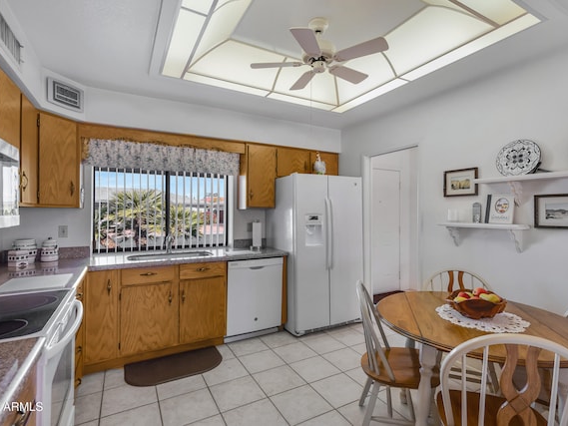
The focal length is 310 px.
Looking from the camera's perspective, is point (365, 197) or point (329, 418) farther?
point (365, 197)

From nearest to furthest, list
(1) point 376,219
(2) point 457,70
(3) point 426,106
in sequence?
(2) point 457,70 < (3) point 426,106 < (1) point 376,219

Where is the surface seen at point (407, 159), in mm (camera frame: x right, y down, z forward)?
(2079, -902, 5074)

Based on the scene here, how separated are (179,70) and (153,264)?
5.70ft

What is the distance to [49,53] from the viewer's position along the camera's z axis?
2.32 metres

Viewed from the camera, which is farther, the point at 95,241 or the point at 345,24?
the point at 95,241

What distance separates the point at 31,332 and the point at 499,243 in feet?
9.99

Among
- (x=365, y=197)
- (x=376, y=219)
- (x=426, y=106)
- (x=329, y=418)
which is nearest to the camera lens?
(x=329, y=418)

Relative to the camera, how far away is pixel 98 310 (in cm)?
259

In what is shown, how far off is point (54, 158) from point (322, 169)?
102 inches

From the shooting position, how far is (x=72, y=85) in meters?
2.76

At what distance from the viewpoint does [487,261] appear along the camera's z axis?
2.57 m

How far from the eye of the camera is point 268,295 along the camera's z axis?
3351mm

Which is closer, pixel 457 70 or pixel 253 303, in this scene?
pixel 457 70

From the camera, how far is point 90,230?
310cm

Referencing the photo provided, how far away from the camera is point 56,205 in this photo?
268 cm

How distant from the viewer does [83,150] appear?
2914 millimetres

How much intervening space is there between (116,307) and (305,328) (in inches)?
73.5

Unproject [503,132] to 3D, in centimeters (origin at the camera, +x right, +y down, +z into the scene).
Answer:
(181, -67, 247)

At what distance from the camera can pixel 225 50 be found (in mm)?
2578

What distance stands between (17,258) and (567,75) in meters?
4.32

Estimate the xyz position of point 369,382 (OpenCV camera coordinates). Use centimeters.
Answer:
(56, 110, 198)

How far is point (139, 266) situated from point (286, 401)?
1.66 metres
